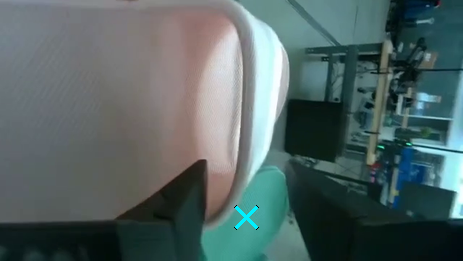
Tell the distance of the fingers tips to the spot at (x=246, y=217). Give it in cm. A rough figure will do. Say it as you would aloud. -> Nine centimetres.
